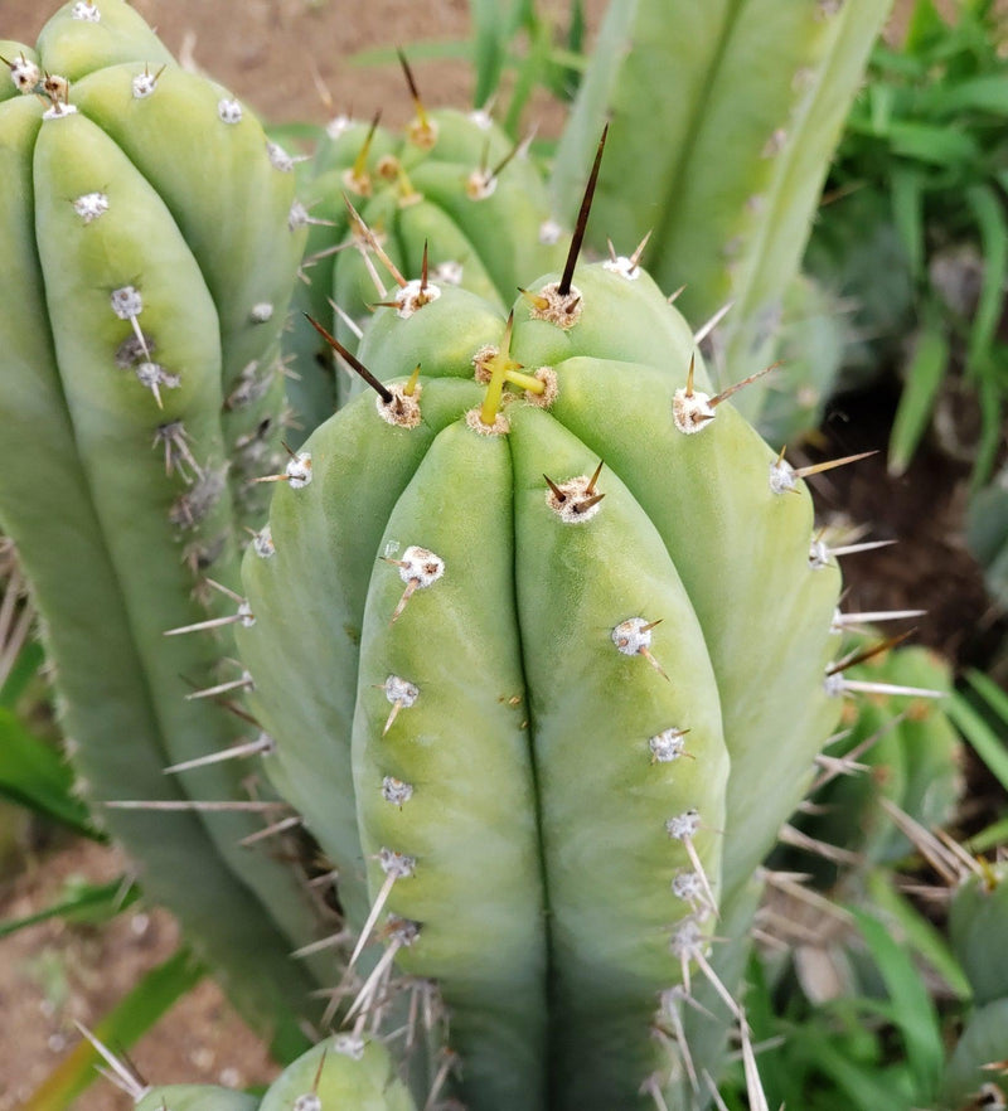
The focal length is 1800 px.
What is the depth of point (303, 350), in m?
0.43
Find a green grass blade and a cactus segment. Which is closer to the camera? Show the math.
Green grass blade: at (906, 1004), depth ≈ 41.7 cm
Cactus segment: at (546, 679), depth ≈ 29.7 cm
Depths: 29.7 < 41.7
Closer: cactus segment
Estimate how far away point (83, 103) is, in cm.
33.5
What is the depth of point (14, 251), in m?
0.34
